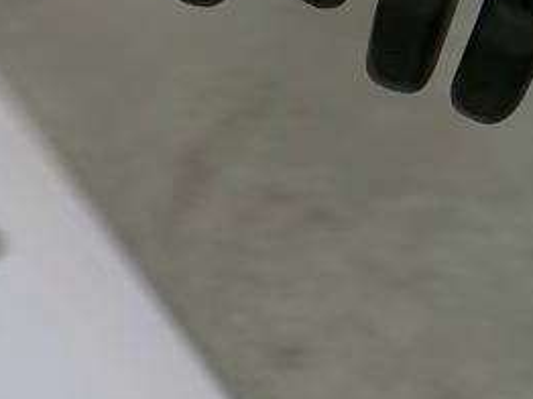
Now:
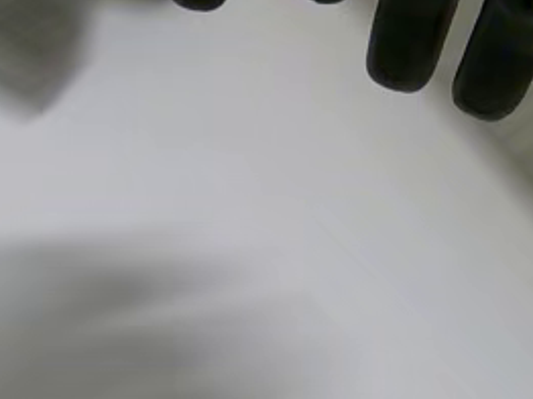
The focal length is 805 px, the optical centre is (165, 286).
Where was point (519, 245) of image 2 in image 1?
[110, 300]
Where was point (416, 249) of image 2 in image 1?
[14, 302]
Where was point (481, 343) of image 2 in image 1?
[56, 377]
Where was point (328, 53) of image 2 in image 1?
out of view
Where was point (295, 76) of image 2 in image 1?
out of view
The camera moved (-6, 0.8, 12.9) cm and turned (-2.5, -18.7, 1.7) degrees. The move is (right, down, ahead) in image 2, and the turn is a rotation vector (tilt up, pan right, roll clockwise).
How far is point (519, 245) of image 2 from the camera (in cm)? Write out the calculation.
Match in image 1: (110, 300)
Lens distortion: small
Without the rotation = (110, 300) rotated by (2.5, 18.7, -1.7) degrees = (378, 262)
Shift in x = 378 - 519 = -141 px
Pixels from centre = 378 - 165 = 213 px
Depth = (focal length * move right - pixels from centre * move ahead) / shift = (805 * (-6) - 213 * 12.9) / (-141) = (-4830 - 2747.7) / (-141) = -7577.7 / (-141) = 53.7 cm
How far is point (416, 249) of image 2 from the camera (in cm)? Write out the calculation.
Match in image 1: (14, 302)
Lens distortion: small
Without the rotation = (14, 302) rotated by (2.5, 18.7, -1.7) degrees = (279, 267)
Shift in x = 279 - 416 = -137 px
Pixels from centre = 279 - 165 = 114 px
Depth = (focal length * move right - pixels from centre * move ahead) / shift = (805 * (-6) - 114 * 12.9) / (-137) = (-4830 - 1470.6) / (-137) = -6300.6 / (-137) = 46.0 cm
